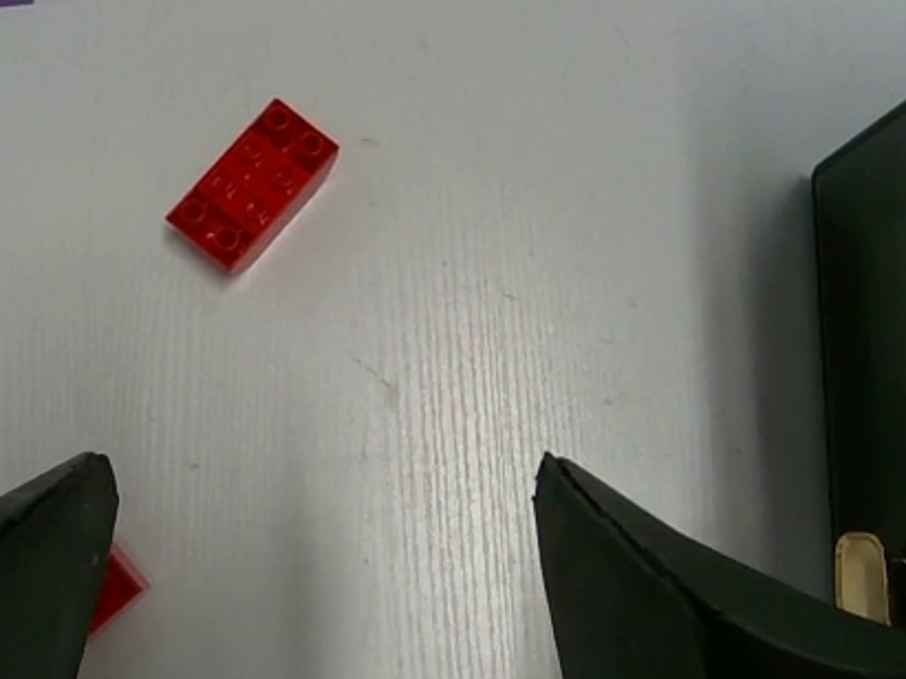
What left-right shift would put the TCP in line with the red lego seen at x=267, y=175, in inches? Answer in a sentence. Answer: Taken left-right from the claw, the red lego seen at x=267, y=175 is located 1.1 inches left.
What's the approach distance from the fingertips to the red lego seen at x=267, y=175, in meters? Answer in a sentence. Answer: The along-axis distance from the fingertips to the red lego seen at x=267, y=175 works out to 0.180 meters.
